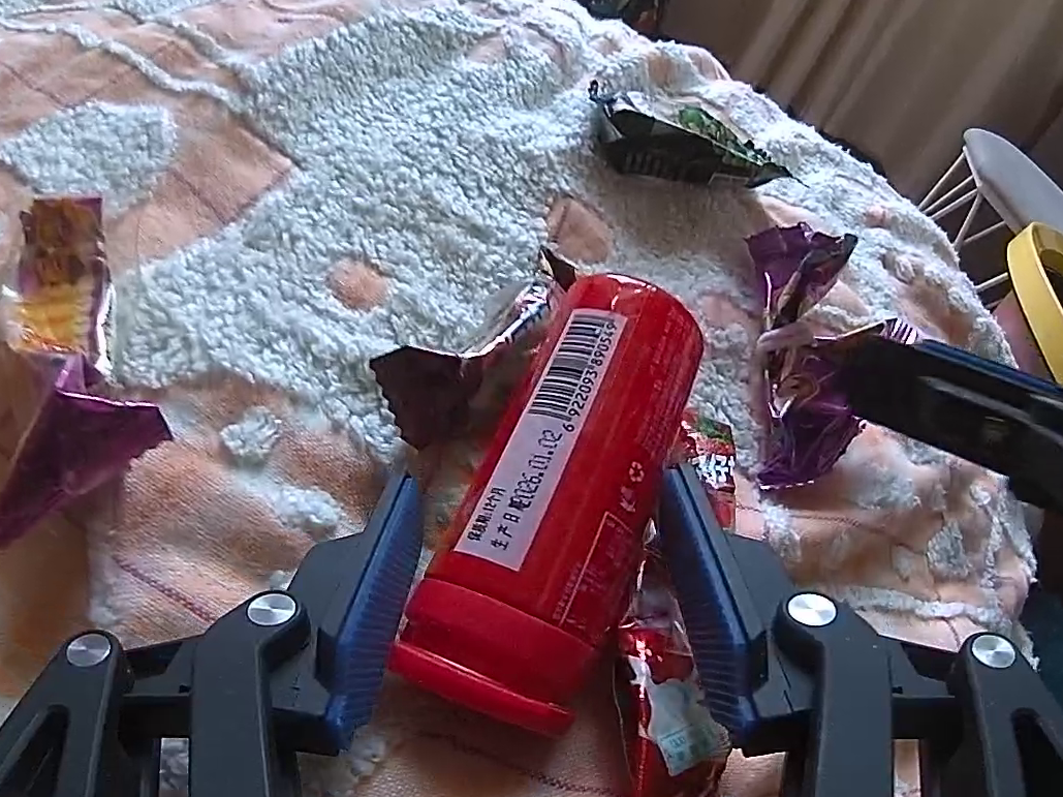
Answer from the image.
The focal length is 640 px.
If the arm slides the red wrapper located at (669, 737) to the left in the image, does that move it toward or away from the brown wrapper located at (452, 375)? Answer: toward
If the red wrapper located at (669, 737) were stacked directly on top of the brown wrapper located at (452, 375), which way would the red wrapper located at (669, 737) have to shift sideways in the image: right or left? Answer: left
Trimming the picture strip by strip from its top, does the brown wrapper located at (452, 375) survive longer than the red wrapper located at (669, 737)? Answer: no
